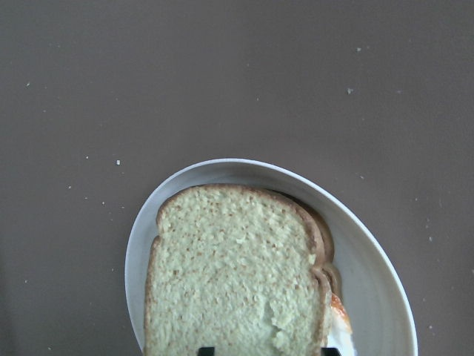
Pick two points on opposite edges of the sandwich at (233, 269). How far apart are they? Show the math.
True size ~ 12.0 cm
Edges: (147, 269), (336, 269)
Apparent size = 336 - 147 = 189 px
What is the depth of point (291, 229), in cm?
17.6
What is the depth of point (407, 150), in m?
0.18
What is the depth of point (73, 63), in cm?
30.5
